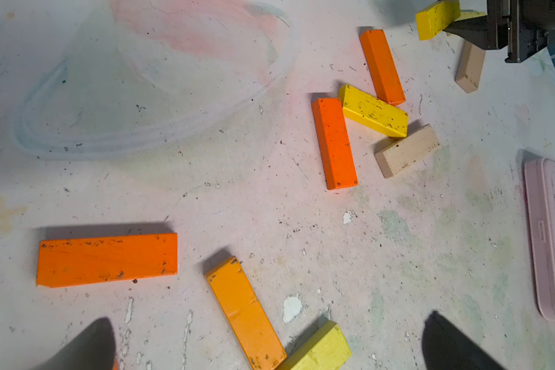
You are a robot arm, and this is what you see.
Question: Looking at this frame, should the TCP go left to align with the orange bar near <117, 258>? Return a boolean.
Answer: true

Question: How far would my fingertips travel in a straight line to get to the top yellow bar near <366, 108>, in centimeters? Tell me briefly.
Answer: roughly 28.2 cm

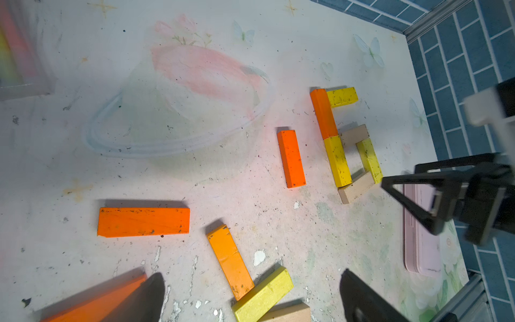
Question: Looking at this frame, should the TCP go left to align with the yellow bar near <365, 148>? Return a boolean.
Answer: false

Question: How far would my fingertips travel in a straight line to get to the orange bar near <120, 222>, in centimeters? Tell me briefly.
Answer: roughly 16.9 cm

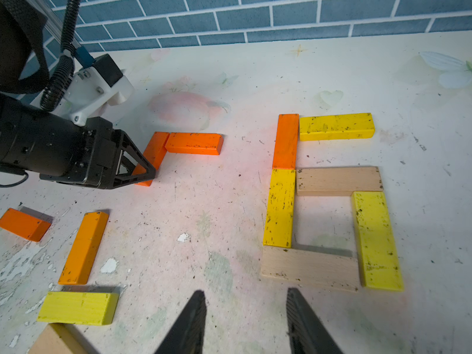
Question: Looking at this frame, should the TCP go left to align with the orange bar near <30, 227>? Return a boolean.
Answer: true

